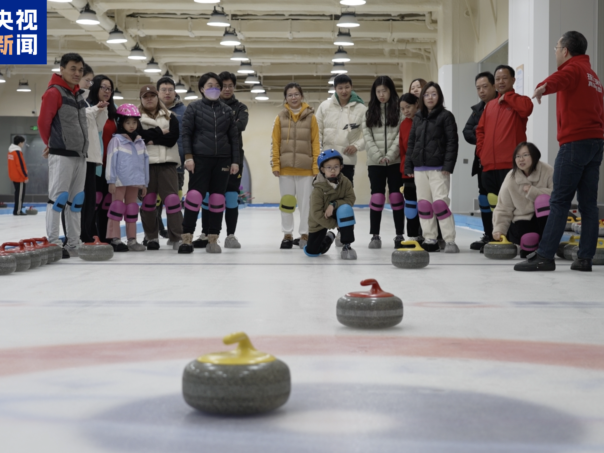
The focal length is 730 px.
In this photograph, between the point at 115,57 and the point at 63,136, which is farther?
the point at 115,57

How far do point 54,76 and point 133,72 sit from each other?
59.0 feet

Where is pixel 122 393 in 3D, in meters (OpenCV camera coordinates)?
(-0.45, 0.42, 1.85)

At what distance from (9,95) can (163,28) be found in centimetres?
1245

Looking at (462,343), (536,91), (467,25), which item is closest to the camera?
(462,343)

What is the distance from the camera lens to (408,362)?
7.15 feet

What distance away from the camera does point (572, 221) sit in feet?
23.4

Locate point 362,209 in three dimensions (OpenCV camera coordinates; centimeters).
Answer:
(173, -47, 2081)

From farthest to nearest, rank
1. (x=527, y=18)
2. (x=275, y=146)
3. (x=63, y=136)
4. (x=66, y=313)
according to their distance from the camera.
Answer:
1. (x=527, y=18)
2. (x=275, y=146)
3. (x=63, y=136)
4. (x=66, y=313)

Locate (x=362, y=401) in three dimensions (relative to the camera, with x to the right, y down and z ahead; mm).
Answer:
(145, 421, 1757)

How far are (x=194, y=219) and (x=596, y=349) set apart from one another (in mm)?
4281

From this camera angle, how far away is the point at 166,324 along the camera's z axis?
287 centimetres

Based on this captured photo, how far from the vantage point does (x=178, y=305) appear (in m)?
3.36

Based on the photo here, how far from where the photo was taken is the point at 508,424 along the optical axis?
1567 millimetres

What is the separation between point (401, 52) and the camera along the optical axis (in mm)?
20048

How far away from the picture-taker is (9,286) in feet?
13.4

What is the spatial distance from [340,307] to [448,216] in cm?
378

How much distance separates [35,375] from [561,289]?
2770 mm

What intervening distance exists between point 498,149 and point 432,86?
85 cm

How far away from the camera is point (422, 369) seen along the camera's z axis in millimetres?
2094

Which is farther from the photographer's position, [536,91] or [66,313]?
[536,91]

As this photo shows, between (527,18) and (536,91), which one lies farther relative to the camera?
(527,18)

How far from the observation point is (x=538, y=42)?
778 centimetres
